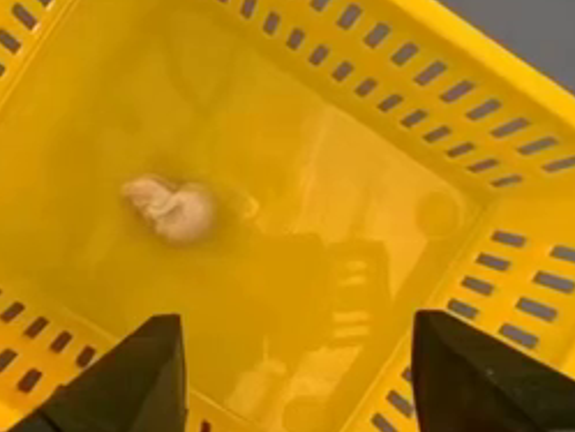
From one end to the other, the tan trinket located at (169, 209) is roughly 2.1 cm.
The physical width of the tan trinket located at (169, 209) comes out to 1.5 cm.
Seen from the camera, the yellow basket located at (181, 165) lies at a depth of 19.8 cm.
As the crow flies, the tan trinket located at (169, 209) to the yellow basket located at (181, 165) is 1.7 cm.
